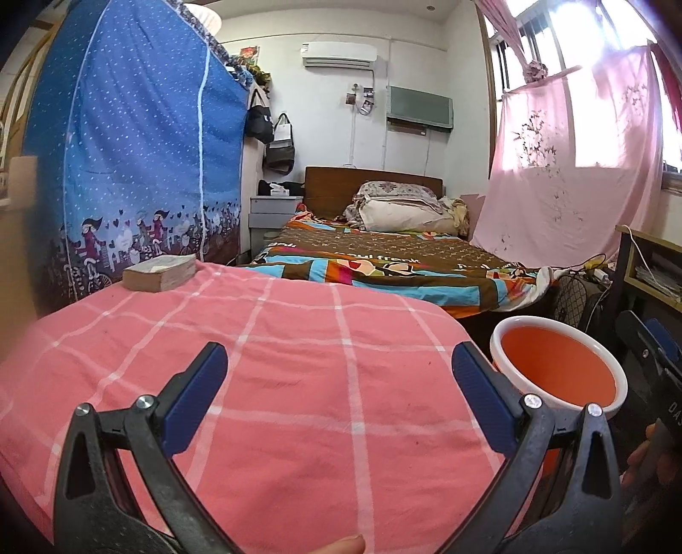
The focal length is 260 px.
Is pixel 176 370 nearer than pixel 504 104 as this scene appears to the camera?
Yes

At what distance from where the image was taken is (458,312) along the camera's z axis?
2.298ft

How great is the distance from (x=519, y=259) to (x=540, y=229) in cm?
23.1

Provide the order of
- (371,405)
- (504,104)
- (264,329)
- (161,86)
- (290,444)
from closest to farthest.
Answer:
(290,444)
(371,405)
(264,329)
(161,86)
(504,104)

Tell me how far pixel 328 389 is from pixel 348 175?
251.5cm

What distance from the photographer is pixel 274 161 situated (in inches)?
95.88

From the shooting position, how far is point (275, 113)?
2.385 metres

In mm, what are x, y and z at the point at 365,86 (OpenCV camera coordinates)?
(311, -1994, 2290)

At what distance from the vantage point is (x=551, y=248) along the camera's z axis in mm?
1051

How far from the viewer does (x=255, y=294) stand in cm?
37.1

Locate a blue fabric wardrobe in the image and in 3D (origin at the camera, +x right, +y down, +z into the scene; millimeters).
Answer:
[141,170], at (-700, -366, 697)

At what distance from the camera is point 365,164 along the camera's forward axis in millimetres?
2554

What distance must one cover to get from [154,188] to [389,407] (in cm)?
105.3

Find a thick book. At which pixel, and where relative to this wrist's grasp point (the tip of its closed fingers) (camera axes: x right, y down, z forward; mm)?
(159, 272), offset (-268, -34, 203)

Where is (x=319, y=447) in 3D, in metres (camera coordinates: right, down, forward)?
(-0.011, 0.115, 0.144)

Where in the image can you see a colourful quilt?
(383,264)

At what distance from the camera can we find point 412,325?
0.315 m

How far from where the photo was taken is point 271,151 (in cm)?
240.4

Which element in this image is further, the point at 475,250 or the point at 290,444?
the point at 475,250

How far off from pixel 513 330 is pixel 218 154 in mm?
1591
